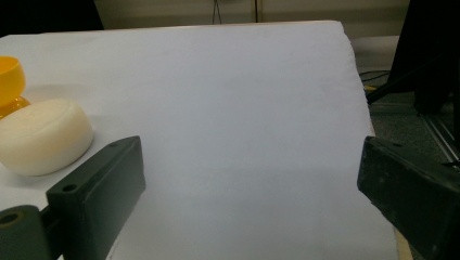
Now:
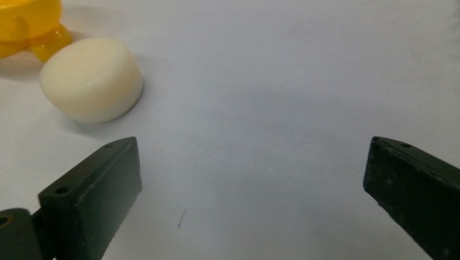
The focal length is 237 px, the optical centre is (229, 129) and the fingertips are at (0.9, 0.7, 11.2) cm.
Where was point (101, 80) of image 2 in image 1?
[48, 129]
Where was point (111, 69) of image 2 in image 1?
[58, 120]
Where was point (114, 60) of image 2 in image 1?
[63, 113]
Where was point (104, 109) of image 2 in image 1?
[49, 158]
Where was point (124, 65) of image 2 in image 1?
[73, 116]
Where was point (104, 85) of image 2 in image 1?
[50, 133]
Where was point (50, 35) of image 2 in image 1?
[10, 106]
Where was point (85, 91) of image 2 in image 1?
[29, 140]
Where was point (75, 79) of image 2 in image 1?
[21, 131]
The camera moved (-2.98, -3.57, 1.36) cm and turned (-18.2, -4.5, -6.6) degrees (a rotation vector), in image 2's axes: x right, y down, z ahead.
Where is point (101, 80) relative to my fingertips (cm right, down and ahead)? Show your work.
Match in image 1: (48, 129)
Lens distortion: small
Without the rotation = (48, 129) rotated by (18.2, 4.5, 6.6) degrees = (71, 33)
Disparity in y = 33 - 80 = -47 px
Pixels from centre = 33 - 129 = -96 px
Depth = (focal length * move down - pixels from centre * move ahead) / disparity = (237 * (-3.57) - (-96) * 1.36) / (-47) = (-846.09 - (-130.56)) / (-47) = -715.53 / (-47) = 15.2 cm
Right of the camera = (x - centre x) * depth / focal length = (101 - 229) * 15.2 / 237 = -8.2 cm
Down from the camera = (y - centre y) * depth / focal length = (80 - 129) * 15.2 / 237 = -3.1 cm
From the fingertips = (right, down, depth) - fingertips = (-8.2, -3.1, 15.2) - (0.9, 0.7, 11.2) = (-9.1, -3.8, 4.0) cm
Would the fingertips close on that exact spot? no
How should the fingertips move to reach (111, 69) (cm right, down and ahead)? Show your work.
Match in image 1: (58, 120)
Lens distortion: small
Without the rotation = (58, 120) rotated by (18.2, 4.5, 6.6) degrees = (80, 24)
Disparity in y = 24 - 69 = -45 px
Pixels from centre = 24 - 129 = -105 px
Depth = (focal length * move down - pixels from centre * move ahead) / disparity = (237 * (-3.57) - (-105) * 1.36) / (-45) = (-846.09 - (-142.8)) / (-45) = -703.29 / (-45) = 15.6 cm
Right of the camera = (x - centre x) * depth / focal length = (111 - 229) * 15.6 / 237 = -7.8 cm
Down from the camera = (y - centre y) * depth / focal length = (69 - 129) * 15.6 / 237 = -3.9 cm
From the fingertips = (right, down, depth) - fingertips = (-7.8, -3.9, 15.6) - (0.9, 0.7, 11.2) = (-8.7, -4.6, 4.4) cm
Would the fingertips close on that exact spot? no
